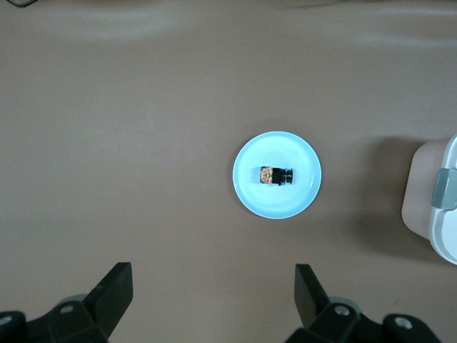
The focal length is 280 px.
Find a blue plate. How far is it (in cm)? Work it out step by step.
Location: (276, 149)
Edge pixels: (277, 131), (277, 219)
Size in pixels = 219 - 131 = 88 px
Physical size ≈ 18.6 cm
Depth = focal length · physical size / size in pixels = 280 · 18.6 / 88 = 59.2 cm
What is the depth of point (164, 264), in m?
0.627
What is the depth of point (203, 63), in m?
0.599
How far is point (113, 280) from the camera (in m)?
0.128
